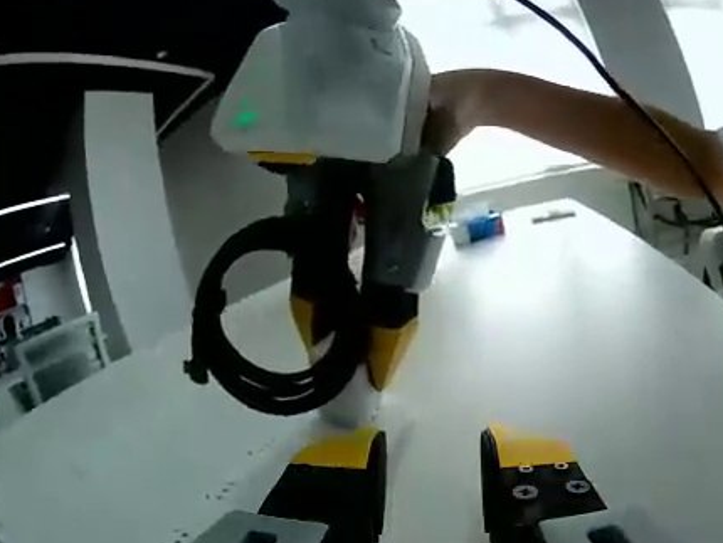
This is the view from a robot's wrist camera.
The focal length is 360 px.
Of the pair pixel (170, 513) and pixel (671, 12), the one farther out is pixel (671, 12).
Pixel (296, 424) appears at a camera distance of 277 millimetres.
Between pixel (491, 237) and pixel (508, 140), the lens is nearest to pixel (491, 237).
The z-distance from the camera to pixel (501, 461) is 81 millimetres.
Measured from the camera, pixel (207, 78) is 2657 millimetres away.
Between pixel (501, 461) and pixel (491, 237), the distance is 979 millimetres.
